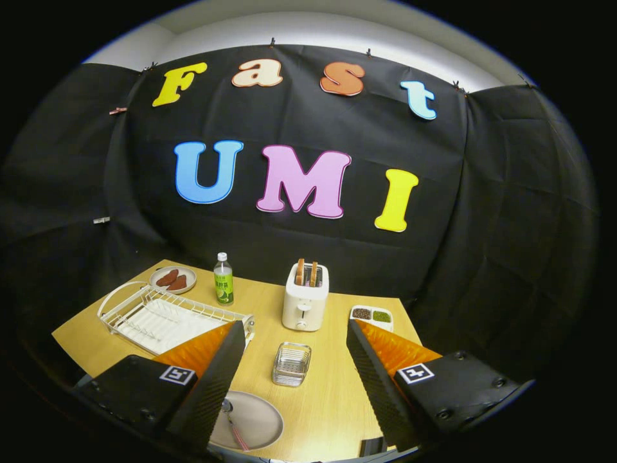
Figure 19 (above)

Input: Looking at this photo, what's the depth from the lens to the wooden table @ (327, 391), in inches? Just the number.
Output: 13.0
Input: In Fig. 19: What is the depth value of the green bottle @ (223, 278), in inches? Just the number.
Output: 23.0
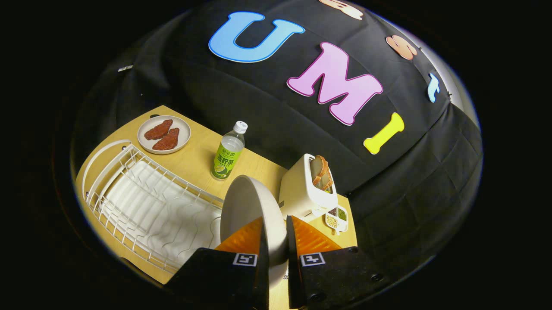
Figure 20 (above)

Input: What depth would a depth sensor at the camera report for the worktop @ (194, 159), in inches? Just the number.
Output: 14.7
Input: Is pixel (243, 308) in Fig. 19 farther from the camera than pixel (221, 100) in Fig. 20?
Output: yes
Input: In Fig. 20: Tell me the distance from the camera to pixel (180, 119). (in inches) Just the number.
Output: 16.1
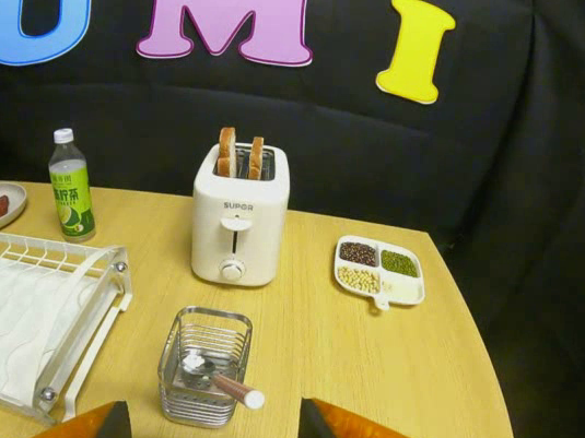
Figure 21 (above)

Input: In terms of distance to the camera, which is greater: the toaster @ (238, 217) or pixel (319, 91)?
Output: pixel (319, 91)
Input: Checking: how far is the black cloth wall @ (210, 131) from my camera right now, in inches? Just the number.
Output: 27.9
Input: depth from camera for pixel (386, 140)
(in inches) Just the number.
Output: 30.1
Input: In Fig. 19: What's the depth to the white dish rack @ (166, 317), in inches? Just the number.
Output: 18.9
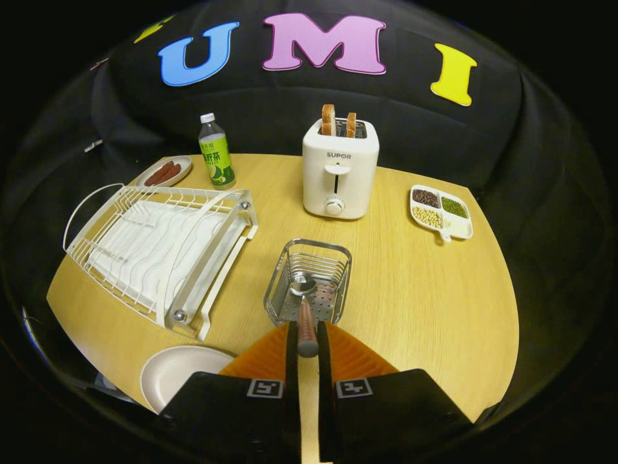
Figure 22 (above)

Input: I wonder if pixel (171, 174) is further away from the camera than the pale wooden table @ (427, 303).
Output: yes
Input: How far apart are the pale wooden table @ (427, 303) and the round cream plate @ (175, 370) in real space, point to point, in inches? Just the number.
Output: 13.9
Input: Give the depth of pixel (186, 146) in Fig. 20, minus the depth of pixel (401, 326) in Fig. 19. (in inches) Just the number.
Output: -7.5
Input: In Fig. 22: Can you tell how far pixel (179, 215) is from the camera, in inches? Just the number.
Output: 14.7
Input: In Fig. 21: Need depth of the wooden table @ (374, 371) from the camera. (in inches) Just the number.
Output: 14.6
